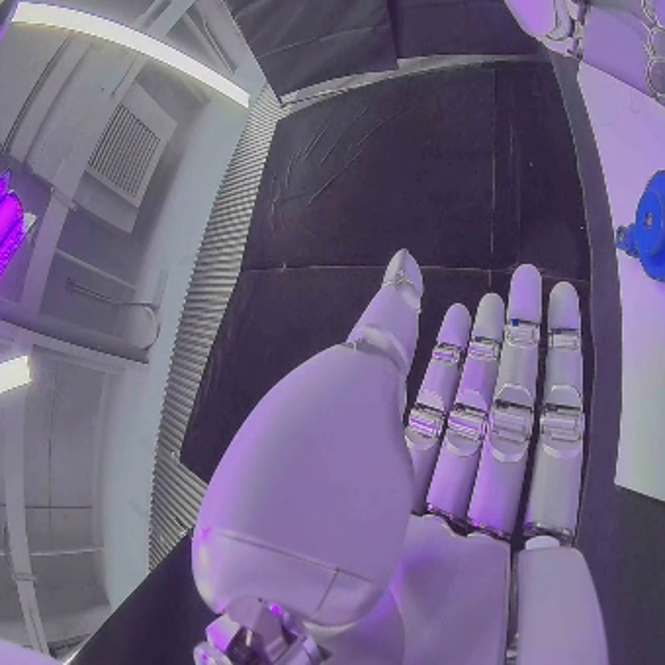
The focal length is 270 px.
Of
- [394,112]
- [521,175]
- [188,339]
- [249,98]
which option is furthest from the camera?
[249,98]

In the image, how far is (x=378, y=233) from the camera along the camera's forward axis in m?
0.788

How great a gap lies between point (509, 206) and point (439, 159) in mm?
261

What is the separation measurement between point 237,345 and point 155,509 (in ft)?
3.414

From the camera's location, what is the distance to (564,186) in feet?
1.696

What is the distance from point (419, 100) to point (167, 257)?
1.576m

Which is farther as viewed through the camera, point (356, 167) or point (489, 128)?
point (356, 167)

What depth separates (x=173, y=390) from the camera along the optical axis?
50.12 inches

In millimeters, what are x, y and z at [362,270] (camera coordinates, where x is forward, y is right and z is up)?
(786, 89, 149)

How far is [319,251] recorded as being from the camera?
89.3 cm

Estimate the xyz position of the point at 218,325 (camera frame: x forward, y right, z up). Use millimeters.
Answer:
(1129, -510, 30)

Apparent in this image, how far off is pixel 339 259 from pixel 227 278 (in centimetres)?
59.2

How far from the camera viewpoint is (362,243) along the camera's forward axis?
810 mm

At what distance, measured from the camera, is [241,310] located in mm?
1042

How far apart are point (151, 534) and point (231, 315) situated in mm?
1234

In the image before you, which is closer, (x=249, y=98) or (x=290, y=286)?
(x=290, y=286)

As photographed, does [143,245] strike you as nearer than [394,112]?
No

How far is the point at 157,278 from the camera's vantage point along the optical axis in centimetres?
154.3

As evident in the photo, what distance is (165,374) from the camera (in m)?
1.349

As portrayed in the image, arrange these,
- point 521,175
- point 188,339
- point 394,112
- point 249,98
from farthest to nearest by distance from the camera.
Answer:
1. point 249,98
2. point 188,339
3. point 394,112
4. point 521,175

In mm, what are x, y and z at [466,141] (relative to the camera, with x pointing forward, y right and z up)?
(700, 410, 505)

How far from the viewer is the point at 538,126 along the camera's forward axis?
1.914 ft

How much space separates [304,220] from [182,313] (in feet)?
2.793
